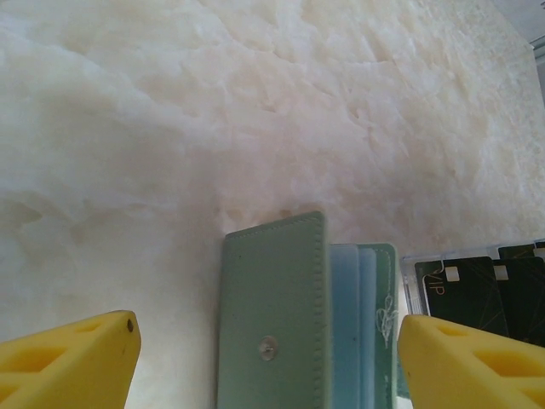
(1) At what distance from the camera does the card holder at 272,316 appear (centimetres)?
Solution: Approx. 13.1 centimetres
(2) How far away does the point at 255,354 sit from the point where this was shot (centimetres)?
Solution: Approx. 13.5 centimetres
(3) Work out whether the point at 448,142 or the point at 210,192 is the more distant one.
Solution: The point at 448,142
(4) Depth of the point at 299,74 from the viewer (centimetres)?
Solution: Approx. 23.8 centimetres
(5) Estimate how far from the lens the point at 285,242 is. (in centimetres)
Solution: Approx. 13.6 centimetres
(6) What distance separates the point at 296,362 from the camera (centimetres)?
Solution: Approx. 11.7 centimetres
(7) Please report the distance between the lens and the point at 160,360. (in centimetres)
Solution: Approx. 14.8 centimetres
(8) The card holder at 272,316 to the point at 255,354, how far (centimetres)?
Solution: Approx. 1.8 centimetres
